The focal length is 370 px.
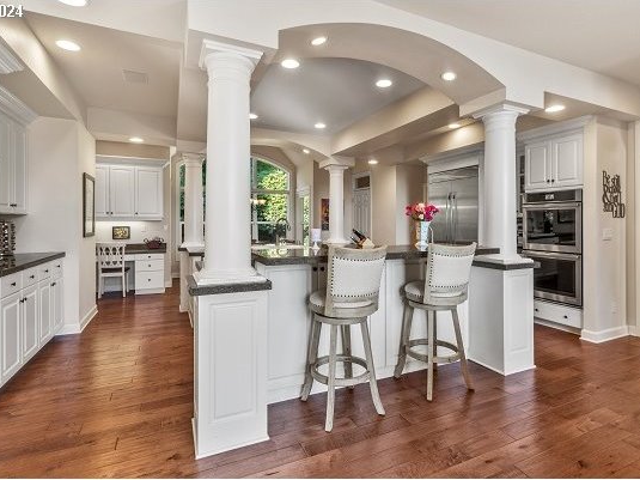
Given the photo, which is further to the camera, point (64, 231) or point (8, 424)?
point (64, 231)

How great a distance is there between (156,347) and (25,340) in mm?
1041

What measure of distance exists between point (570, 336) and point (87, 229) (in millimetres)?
5799

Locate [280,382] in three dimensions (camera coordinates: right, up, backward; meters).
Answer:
(-0.28, -1.00, -2.59)

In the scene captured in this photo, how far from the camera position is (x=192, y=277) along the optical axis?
2.30 meters

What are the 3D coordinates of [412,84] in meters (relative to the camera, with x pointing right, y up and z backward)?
(1.00, 1.68, -3.96)

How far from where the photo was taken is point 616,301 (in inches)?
158

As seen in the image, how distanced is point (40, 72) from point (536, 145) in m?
5.04

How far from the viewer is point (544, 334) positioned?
4129 millimetres

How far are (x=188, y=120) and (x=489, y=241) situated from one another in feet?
11.1

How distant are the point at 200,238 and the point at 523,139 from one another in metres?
4.48

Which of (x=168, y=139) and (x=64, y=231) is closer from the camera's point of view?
(x=64, y=231)

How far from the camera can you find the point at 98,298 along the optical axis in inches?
247

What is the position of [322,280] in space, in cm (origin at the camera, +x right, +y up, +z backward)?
(2, -30, -273)

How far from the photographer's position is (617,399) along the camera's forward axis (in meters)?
2.54

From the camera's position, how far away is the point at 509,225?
10.5ft

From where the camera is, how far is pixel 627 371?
119 inches

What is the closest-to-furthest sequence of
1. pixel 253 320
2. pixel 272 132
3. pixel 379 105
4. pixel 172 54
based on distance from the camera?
pixel 253 320 → pixel 172 54 → pixel 379 105 → pixel 272 132

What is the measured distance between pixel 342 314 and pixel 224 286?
0.74m

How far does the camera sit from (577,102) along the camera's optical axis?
3.41m

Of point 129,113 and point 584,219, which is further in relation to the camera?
point 129,113

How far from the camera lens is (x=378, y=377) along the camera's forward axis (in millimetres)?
2893

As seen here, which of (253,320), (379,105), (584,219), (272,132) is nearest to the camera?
(253,320)
